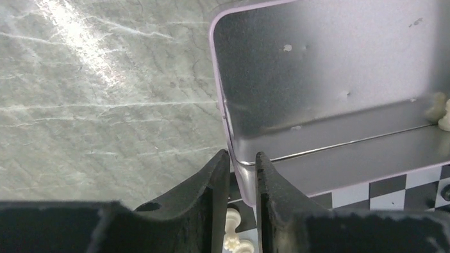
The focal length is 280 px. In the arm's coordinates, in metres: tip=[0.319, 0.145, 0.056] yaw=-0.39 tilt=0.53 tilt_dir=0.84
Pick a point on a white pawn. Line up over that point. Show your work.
White pawn: at (449, 123)
Going straight down, the gripper lands at: (232, 120)
Error right in the image: about 0.167 m
Error up in the image: about -0.007 m
Image right, in the arm's axes = (cos(yaw), sin(yaw)) = (cos(-0.39), sin(-0.39)) = (0.925, -0.380)
Image up, in the arm's axes = (-sin(yaw), cos(yaw)) = (0.380, 0.925)
Move = error right * image right + error up * image up = 0.167 * (0.925, -0.380) + (-0.007) * (0.380, 0.925) = (0.152, -0.070) m
Target = tip + move = (0.319, 0.145) + (0.152, -0.070) = (0.471, 0.075) m
Distance to move = sqrt(0.152^2 + (-0.070)^2) = 0.167 m
Lined up before moving (within 0.02 m)? 0.167 >= 0.02, so no
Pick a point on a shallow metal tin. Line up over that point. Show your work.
Shallow metal tin: at (340, 62)
Going straight down, the gripper lands at: (232, 120)
Error right in the image: about 0.075 m
Error up in the image: about 0.039 m
Image right, in the arm's axes = (cos(yaw), sin(yaw)) = (cos(-0.39), sin(-0.39)) = (0.925, -0.380)
Image up, in the arm's axes = (-sin(yaw), cos(yaw)) = (0.380, 0.925)
Move = error right * image right + error up * image up = 0.075 * (0.925, -0.380) + 0.039 * (0.380, 0.925) = (0.084, 0.008) m
Target = tip + move = (0.319, 0.145) + (0.084, 0.008) = (0.403, 0.153) m
Distance to move = sqrt(0.084^2 + 0.008^2) = 0.084 m
Lined up before moving (within 0.02 m)? 0.084 >= 0.02, so no
